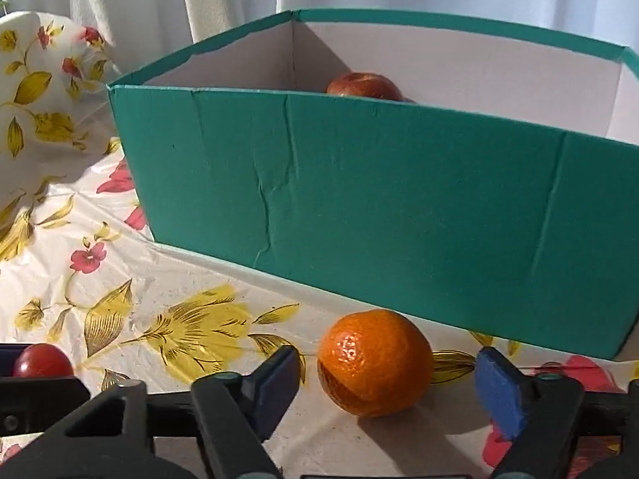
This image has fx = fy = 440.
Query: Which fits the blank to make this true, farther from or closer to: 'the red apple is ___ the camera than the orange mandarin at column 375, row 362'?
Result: Farther from
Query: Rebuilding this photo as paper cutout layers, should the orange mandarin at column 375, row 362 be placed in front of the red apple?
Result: Yes
